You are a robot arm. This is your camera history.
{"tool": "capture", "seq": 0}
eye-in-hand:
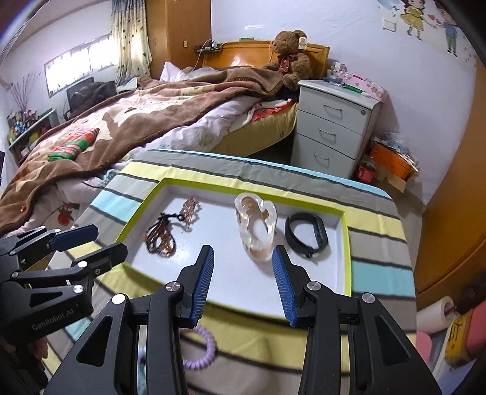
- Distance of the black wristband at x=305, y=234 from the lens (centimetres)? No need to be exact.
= 24
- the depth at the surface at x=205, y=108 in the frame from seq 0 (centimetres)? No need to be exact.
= 72
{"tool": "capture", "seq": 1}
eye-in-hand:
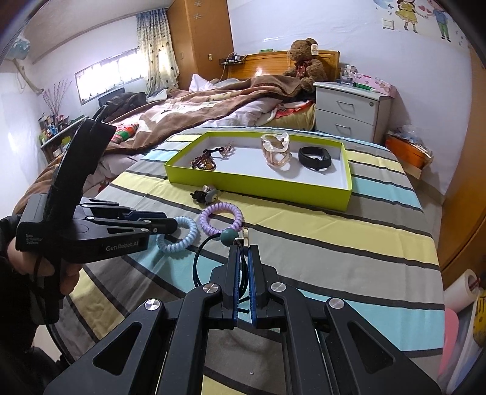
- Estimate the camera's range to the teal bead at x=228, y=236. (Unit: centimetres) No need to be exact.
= 14
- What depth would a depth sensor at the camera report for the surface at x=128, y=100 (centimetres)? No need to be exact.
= 186
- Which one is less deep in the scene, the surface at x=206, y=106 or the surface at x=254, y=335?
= surface at x=254, y=335
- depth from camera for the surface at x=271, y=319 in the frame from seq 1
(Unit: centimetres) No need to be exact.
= 6
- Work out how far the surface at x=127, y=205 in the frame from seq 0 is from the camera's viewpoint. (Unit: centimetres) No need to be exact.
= 28
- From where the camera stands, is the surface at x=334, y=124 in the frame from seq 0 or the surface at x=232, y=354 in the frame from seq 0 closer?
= surface at x=232, y=354 in the frame from seq 0
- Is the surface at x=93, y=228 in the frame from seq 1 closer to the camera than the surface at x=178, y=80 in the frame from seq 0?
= yes
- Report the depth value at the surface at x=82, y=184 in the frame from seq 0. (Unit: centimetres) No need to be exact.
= 41
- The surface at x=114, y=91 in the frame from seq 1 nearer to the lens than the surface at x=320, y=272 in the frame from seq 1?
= no
